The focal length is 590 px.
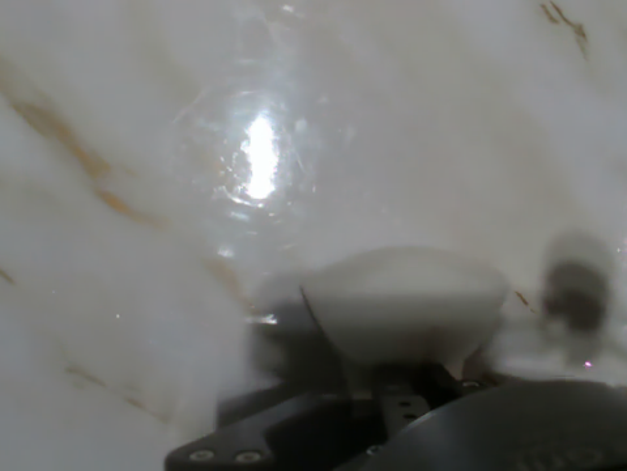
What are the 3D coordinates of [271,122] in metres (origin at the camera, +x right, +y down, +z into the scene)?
(-0.016, -0.043, 0.224)

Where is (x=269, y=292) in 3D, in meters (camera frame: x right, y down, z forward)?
(-0.017, 0.022, 0.224)

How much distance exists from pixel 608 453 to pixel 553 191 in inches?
6.72

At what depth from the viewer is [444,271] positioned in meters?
0.219

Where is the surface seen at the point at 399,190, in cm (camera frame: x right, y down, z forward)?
(3.3, -1.7, 22.8)

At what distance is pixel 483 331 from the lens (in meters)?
0.220

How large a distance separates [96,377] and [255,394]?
5.9 centimetres

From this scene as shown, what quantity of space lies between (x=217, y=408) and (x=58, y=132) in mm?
118

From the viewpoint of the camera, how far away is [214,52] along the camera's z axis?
222 mm

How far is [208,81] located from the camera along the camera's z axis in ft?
0.729

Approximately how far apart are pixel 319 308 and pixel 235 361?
0.038 m

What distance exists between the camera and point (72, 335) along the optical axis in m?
0.218

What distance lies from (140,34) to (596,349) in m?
0.213

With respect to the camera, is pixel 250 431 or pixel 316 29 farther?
pixel 316 29

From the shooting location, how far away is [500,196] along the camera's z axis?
0.757 ft

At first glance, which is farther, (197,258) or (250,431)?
(197,258)

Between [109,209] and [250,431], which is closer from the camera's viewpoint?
[250,431]

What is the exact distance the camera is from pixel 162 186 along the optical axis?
221mm

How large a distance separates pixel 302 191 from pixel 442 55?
0.075 metres

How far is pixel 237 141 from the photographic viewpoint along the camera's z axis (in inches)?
8.77

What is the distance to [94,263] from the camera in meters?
0.219
